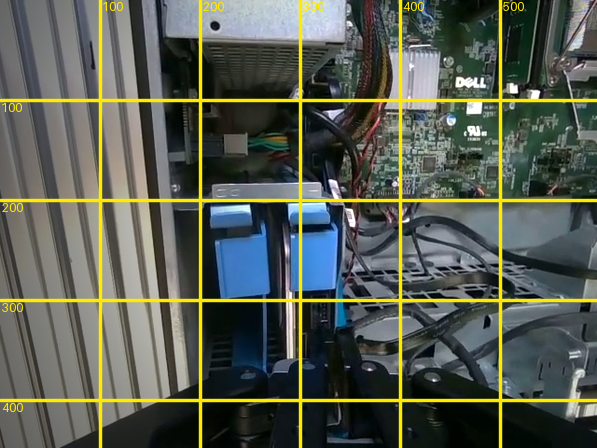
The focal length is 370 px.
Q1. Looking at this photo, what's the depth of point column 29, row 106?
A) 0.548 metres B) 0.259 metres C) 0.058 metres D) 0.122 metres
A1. B)

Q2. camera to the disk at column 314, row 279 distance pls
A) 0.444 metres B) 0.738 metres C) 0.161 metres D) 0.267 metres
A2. C)

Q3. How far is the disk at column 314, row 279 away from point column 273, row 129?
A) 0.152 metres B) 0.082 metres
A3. A)

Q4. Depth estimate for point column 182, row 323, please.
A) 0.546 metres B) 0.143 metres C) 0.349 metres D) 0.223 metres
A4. B)

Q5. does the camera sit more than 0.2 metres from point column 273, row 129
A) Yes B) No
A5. A)

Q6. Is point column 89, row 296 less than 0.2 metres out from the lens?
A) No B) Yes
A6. A)

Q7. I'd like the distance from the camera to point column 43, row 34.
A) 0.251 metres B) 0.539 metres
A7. A)

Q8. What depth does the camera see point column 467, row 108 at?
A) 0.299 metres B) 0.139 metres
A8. A)

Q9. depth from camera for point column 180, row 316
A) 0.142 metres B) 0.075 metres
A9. A)

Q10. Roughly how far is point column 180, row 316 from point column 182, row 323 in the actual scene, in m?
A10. 0.003 metres

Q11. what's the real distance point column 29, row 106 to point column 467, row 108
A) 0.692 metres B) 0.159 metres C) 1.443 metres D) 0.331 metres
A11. D)

